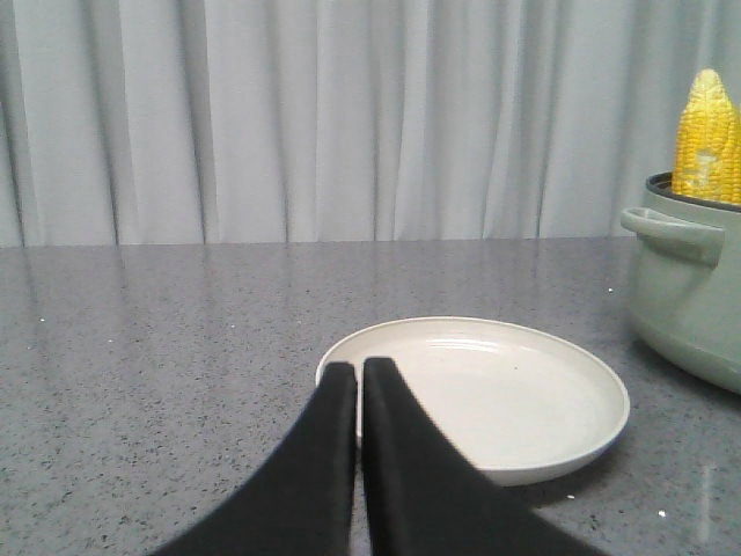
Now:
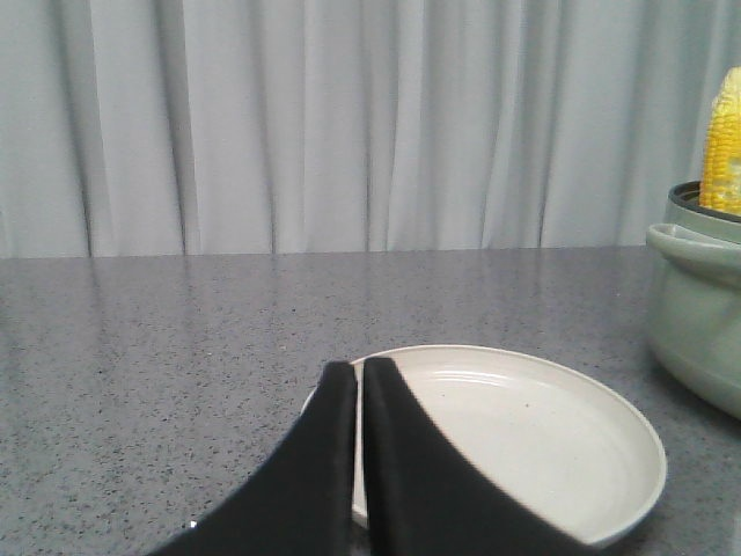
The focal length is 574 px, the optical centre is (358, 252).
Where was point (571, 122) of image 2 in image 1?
[567, 119]
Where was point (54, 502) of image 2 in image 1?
[109, 440]
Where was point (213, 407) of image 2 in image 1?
[239, 369]
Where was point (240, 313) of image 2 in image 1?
[258, 293]
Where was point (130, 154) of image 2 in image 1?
[155, 149]
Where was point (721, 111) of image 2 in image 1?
[691, 108]
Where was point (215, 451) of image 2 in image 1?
[244, 402]
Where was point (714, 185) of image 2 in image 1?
[684, 174]
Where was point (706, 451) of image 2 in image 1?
[672, 405]
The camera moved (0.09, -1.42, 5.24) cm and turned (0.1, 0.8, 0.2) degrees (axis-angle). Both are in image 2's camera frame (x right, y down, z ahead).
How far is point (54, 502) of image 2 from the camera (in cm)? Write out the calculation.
Same point in image 1: (109, 440)
Lens distortion: small
With the camera's turn undone = (109, 440) rotated by (-0.1, -0.8, -0.2) degrees = (100, 443)
Disparity in y = 443 − 502 = -59 px
Pixels from centre = 443 − 252 = 191 px
Depth = (focal length × move down − pixels from centre × move ahead) ÷ disparity = (574 × (-1.42) − 191 × 5.24) ÷ (-59) = (-815.08 − 1000.84) ÷ (-59) = -1815.92 ÷ (-59) = 30.8 cm
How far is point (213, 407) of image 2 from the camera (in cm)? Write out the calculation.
Same point in image 1: (239, 369)
Lens distortion: small
With the camera's turn undone = (239, 369) rotated by (-0.1, -0.8, -0.2) degrees = (231, 371)
Disparity in y = 371 − 407 = -36 px
Pixels from centre = 371 − 252 = 119 px
Depth = (focal length × move down − pixels from centre × move ahead) ÷ disparity = (574 × (-1.42) − 119 × 5.24) ÷ (-36) = (-815.08 − 623.56) ÷ (-36) = -1438.64 ÷ (-36) = 40.0 cm
